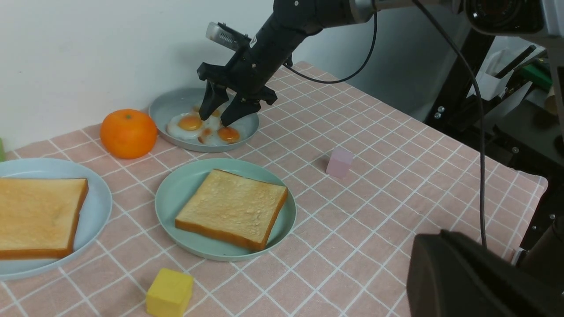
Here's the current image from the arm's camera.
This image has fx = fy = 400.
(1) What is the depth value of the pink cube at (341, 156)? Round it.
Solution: Roughly 68 cm.
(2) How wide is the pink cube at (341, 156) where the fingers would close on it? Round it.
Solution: Roughly 4 cm.
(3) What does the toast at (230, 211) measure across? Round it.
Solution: Roughly 12 cm.
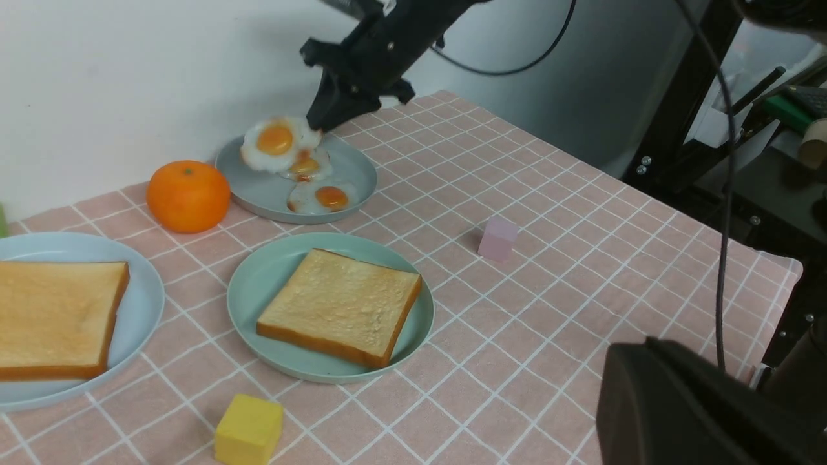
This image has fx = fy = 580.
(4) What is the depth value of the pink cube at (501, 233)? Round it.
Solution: Roughly 69 cm.
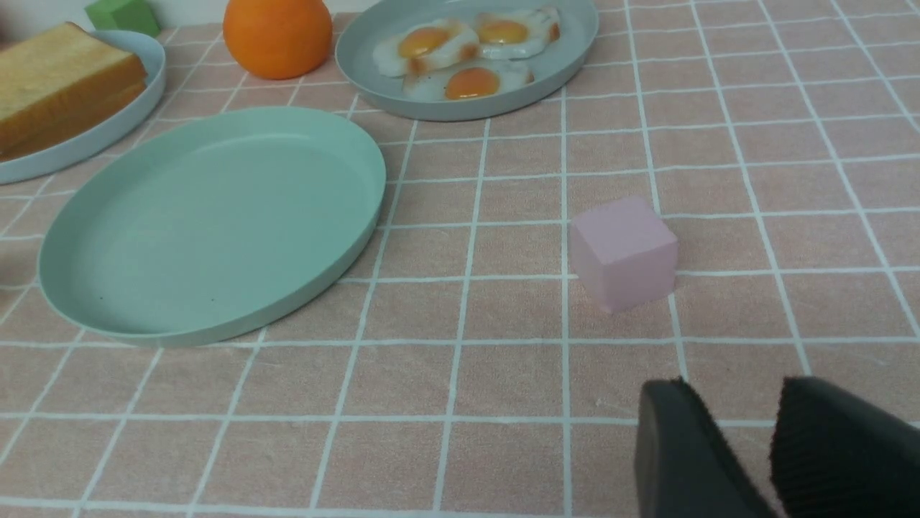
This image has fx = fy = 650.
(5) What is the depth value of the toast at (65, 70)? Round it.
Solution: Roughly 45 cm.
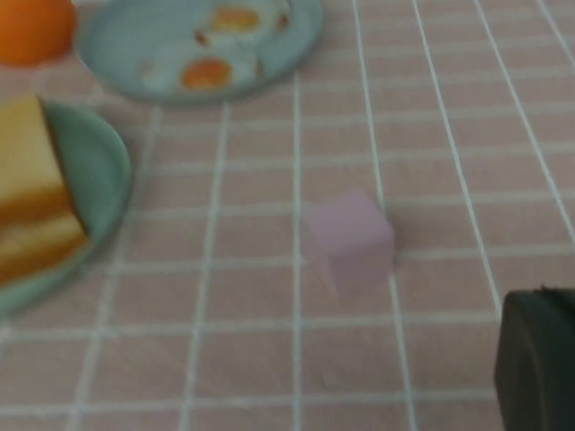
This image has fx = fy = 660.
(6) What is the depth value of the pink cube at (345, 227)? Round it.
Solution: Roughly 31 cm.
